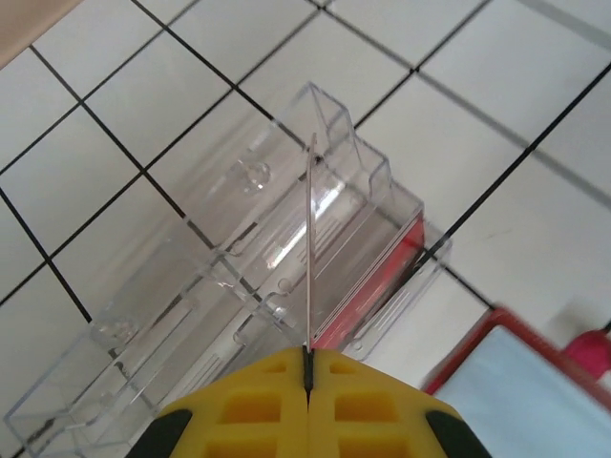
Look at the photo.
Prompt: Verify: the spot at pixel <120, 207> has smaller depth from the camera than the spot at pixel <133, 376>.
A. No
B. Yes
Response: A. No

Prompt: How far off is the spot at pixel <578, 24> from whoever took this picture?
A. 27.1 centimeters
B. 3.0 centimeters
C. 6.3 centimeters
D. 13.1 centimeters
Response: A. 27.1 centimeters

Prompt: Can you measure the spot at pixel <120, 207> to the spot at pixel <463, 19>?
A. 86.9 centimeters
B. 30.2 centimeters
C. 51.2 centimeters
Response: B. 30.2 centimeters

